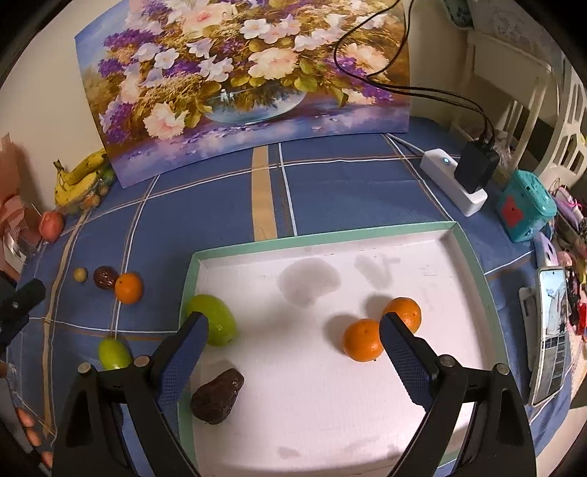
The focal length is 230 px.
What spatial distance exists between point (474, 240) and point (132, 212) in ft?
1.671

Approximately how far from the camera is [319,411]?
5.86 inches

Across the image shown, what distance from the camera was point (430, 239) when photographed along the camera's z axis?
0.718ft

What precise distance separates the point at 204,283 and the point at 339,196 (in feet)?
0.604

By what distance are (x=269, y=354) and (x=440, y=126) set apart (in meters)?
0.559

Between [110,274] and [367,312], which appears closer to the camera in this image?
[367,312]

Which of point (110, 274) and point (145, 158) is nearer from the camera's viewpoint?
point (110, 274)

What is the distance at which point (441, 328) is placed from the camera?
17.0 cm

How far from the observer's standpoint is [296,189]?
0.276 metres

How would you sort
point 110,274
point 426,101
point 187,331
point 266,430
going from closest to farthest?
1. point 187,331
2. point 266,430
3. point 110,274
4. point 426,101

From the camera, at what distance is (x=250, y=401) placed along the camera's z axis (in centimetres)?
15.8

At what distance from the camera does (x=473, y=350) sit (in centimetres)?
15.1

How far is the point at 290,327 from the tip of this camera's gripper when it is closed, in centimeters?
6.9

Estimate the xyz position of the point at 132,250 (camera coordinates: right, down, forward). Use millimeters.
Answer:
(-226, -2, 260)

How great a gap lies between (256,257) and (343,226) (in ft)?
0.326

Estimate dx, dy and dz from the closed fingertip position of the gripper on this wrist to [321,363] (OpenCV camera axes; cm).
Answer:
(2.4, 5.7, 4.2)

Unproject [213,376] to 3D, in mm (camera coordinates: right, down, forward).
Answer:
(-71, 111, 171)

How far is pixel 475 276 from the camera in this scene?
0.568 ft

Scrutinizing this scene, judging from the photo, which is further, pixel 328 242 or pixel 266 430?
pixel 328 242

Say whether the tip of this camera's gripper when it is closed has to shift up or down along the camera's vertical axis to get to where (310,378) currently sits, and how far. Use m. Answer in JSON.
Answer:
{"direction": "down", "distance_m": 0.068}

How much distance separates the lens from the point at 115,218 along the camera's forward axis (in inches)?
11.97

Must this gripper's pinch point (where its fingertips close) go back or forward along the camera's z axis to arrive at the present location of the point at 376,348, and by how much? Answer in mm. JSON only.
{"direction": "forward", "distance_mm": 19}

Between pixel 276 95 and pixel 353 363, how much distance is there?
369 mm

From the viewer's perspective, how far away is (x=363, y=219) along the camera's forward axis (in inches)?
9.61

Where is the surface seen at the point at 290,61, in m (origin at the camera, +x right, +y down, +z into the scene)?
(-0.003, -0.290, 0.250)

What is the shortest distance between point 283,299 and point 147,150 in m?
0.359

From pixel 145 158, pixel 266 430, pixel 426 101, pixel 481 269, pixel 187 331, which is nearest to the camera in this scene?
pixel 187 331
